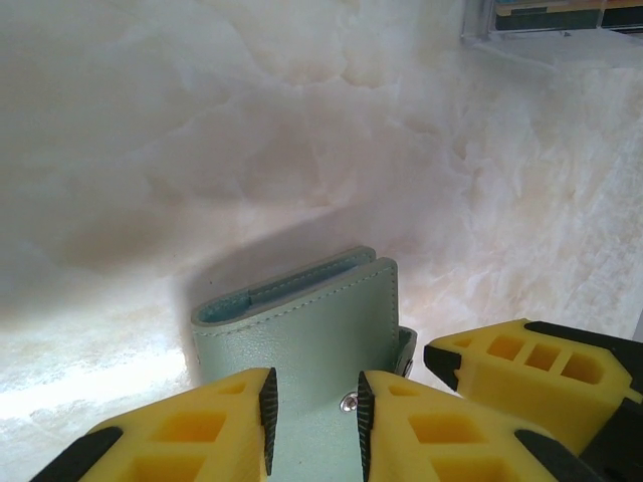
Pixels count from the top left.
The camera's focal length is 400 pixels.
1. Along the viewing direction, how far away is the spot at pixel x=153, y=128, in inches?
Maybe 4.1in.
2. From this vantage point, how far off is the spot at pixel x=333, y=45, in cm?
Depth: 13.0cm.
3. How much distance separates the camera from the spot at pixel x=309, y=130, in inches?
It's about 5.3in away.
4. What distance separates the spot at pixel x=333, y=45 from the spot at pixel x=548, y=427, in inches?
5.7in
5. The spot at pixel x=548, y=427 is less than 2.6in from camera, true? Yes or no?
No
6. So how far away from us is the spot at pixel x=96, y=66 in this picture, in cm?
It's 9.2cm away.
